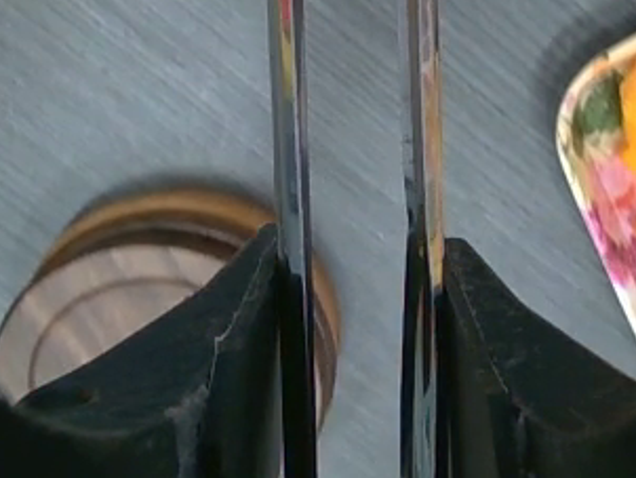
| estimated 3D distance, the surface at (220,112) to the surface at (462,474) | 0.161 meters |
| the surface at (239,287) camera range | 0.114 meters |
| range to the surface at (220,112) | 0.231 meters |
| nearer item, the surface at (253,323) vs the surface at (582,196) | the surface at (253,323) |
